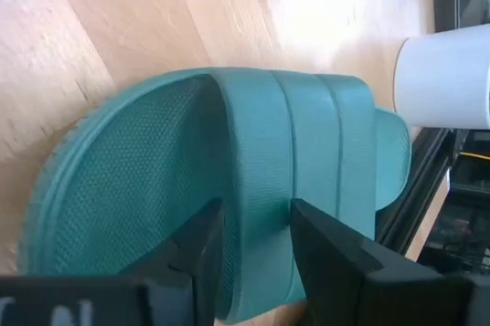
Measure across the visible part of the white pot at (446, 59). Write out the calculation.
Actual size: about 9.3 cm
Edges: (452, 30), (452, 127)
Size in pixels = 127 - 30 = 97 px
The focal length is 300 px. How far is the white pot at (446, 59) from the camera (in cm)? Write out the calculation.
Depth = focal length * actual size / size in pixels = 300 * 9.3 / 97 = 28.8 cm
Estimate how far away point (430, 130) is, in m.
0.356
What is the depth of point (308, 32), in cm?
19.9
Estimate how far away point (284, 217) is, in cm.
11.2
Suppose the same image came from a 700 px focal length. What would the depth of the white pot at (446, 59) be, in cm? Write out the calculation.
Depth = focal length * actual size / size in pixels = 700 * 9.3 / 97 = 67.1 cm
